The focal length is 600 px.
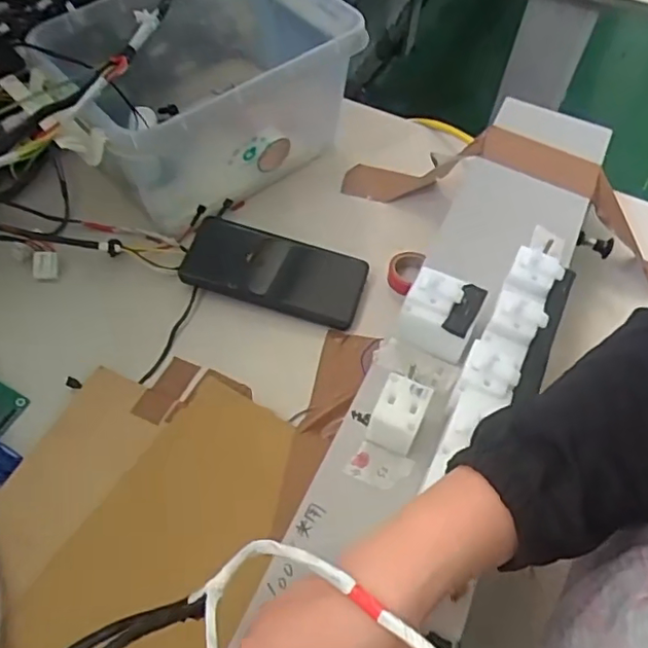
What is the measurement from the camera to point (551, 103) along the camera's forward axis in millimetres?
1099

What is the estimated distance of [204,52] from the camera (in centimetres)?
81.4

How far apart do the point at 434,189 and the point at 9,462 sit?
477 mm

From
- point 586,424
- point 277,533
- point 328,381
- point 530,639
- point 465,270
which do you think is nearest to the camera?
point 586,424

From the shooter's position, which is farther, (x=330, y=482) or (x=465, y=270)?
(x=465, y=270)

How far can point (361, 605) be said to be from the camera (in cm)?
25.4

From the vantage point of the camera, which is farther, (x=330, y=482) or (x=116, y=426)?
(x=116, y=426)

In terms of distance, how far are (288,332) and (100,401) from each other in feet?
0.558

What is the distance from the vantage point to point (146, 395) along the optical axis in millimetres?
500

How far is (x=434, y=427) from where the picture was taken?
417mm

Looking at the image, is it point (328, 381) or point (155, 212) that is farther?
point (155, 212)

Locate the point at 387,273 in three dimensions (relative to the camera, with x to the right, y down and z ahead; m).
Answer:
(0.063, -0.051, 0.594)

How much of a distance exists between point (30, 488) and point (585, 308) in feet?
1.687

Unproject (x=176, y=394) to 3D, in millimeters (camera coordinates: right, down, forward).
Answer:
(-125, 60, 505)

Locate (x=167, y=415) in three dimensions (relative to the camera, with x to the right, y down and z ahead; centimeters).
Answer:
(-12.8, 7.5, 49.0)

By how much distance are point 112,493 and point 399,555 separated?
268 millimetres

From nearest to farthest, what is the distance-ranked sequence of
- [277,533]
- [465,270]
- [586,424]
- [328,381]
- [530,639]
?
[586,424]
[530,639]
[277,533]
[328,381]
[465,270]

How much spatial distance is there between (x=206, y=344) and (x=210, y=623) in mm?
279

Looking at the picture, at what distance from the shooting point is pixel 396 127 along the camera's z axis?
2.293 feet

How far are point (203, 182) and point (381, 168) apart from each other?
0.685 ft

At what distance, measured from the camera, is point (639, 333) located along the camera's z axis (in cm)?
31.7

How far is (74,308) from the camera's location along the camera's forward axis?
1.859 feet

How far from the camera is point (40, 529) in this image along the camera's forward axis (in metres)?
0.435
